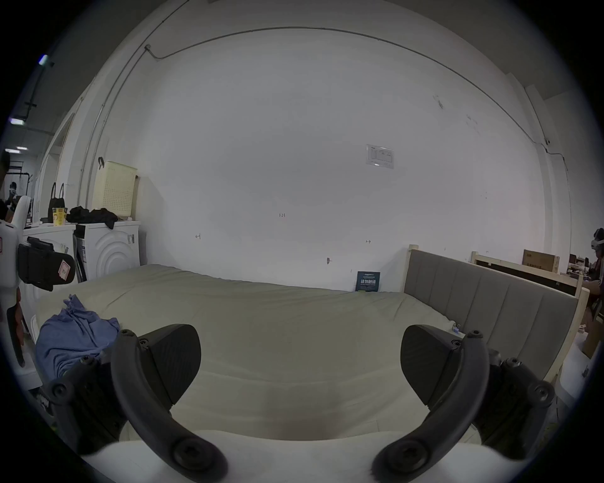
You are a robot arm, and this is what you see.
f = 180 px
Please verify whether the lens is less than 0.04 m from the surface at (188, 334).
nope
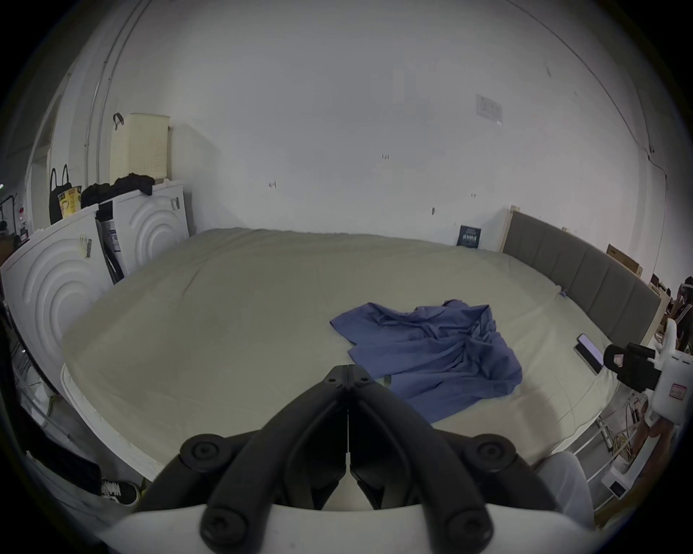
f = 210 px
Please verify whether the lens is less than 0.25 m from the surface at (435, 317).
nope
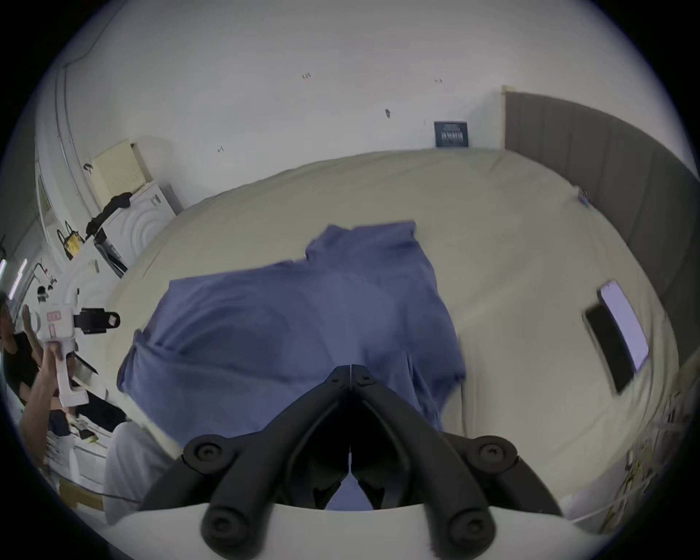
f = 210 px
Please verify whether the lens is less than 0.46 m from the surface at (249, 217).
nope
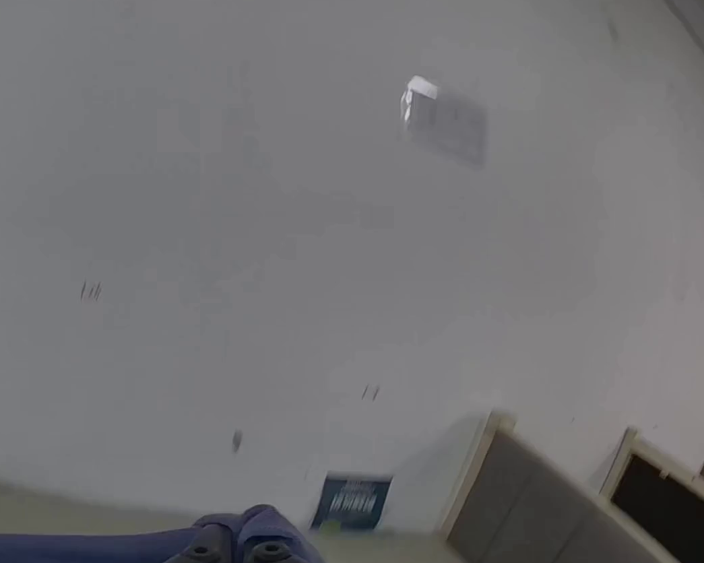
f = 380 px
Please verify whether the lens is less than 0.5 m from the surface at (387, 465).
nope
